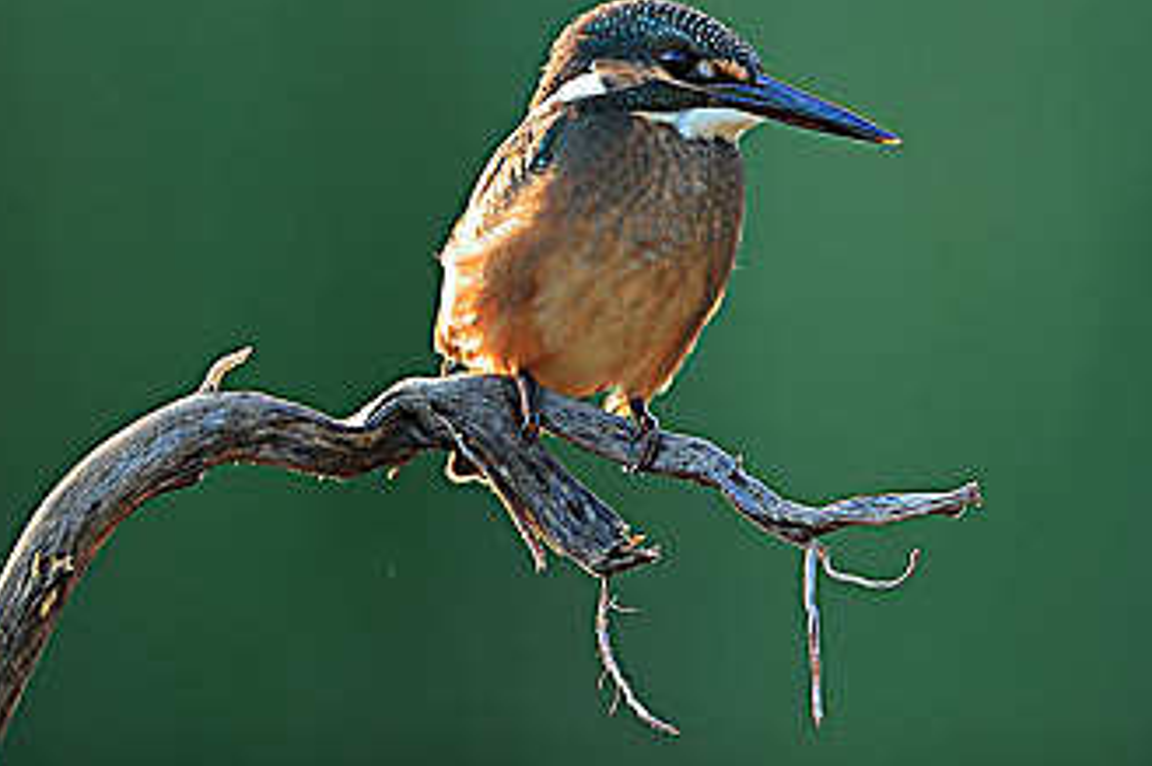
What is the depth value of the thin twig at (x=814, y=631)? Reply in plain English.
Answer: The depth of the thin twig at (x=814, y=631) is 55 cm.
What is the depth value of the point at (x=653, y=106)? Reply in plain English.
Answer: The depth of the point at (x=653, y=106) is 62 cm.
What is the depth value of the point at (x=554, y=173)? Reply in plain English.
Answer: The depth of the point at (x=554, y=173) is 62 cm.
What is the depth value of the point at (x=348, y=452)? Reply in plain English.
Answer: The depth of the point at (x=348, y=452) is 55 cm.
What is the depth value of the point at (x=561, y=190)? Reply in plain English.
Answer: The depth of the point at (x=561, y=190) is 62 cm.
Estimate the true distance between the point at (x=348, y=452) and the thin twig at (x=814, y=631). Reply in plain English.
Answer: The point at (x=348, y=452) and the thin twig at (x=814, y=631) sit about 9 cm from each other.
